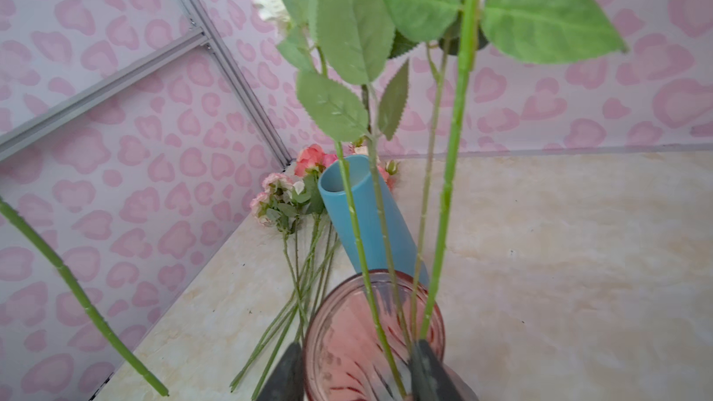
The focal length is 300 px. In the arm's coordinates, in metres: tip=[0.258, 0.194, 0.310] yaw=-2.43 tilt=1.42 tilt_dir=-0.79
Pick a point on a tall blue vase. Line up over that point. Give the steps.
Tall blue vase: pixel (403, 247)
Going straight down, the gripper lands: below the picture
Offset right in the picture ≈ -0.011 m
Offset up in the picture ≈ 0.218 m
Picture right, in the arm's axes = (cos(yaw), sin(yaw)) = (cos(-2.43), sin(-2.43)) = (-0.757, -0.653)
Picture up, in the arm's axes = (-sin(yaw), cos(yaw)) = (0.653, -0.757)
Move = offset right * picture right + offset up * picture up = -0.011 * (-0.757, -0.653) + 0.218 * (0.653, -0.757) = (0.151, -0.158) m
New position = tip + move = (0.258, 0.194) + (0.151, -0.158) = (0.409, 0.036) m
Length of the move = sqrt(0.151^2 + (-0.158)^2) = 0.219 m
Lined up before the move (within 0.02 m)? 0.219 >= 0.02, so no
